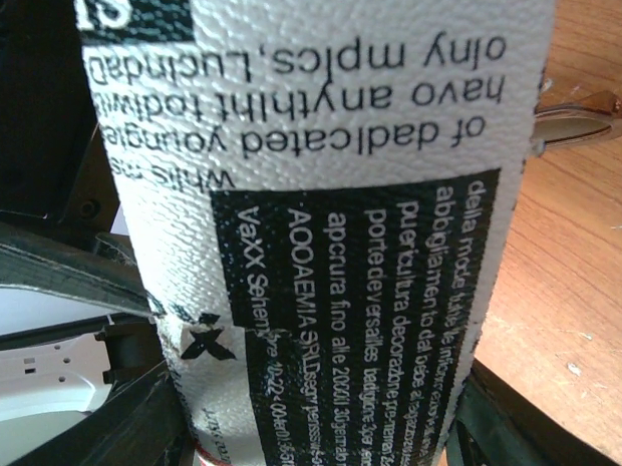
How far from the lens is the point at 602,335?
0.175 metres

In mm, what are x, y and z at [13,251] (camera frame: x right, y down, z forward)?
(-66, 4, 87)

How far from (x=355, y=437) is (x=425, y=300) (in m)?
0.033

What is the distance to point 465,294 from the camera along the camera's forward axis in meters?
0.064

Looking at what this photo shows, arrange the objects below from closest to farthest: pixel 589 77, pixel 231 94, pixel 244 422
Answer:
1. pixel 231 94
2. pixel 244 422
3. pixel 589 77

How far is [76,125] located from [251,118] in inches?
4.36

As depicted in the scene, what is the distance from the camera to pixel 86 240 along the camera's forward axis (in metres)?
0.129

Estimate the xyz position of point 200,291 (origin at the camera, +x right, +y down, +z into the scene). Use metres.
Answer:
(-0.017, 0.009, 0.061)

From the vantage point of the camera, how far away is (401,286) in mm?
61

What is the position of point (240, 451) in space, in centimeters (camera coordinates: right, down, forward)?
(-1.2, 3.8, 6.7)

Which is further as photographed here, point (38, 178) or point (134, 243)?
point (38, 178)

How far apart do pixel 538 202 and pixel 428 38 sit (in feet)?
0.578

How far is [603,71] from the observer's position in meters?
0.166

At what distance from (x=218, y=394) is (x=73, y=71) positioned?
11.1cm

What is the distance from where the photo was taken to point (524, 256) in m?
0.200

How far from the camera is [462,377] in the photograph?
0.238ft

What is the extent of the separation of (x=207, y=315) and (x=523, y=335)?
0.194 meters

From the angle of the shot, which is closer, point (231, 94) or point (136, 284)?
point (231, 94)

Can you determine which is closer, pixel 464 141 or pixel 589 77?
pixel 464 141

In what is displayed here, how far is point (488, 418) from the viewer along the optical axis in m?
0.066

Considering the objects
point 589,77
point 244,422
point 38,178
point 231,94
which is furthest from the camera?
point 589,77

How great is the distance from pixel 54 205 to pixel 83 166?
0.67 inches

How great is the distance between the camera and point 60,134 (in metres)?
0.129
